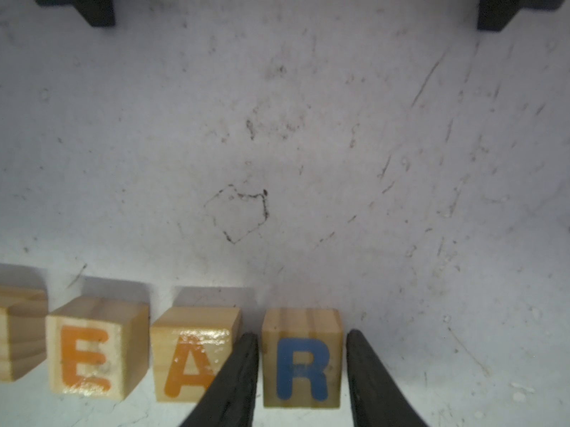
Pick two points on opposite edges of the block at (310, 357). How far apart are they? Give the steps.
Physical size ≈ 2.9 cm
Edges: (263, 357), (341, 358)
Size in pixels = √((341 - 263)² + (358 - 357)²) = 78 px
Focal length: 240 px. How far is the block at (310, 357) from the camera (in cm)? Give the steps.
Distance from the camera = focal length · physical size / size in pixels = 240 · 2.9 / 78 = 8.9 cm
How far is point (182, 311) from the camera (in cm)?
9.8
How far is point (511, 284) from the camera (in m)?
0.098
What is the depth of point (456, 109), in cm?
9.0
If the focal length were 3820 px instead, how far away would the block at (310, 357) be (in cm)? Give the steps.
Distance from the camera = focal length · physical size / size in pixels = 3820 · 2.9 / 78 = 142.0 cm
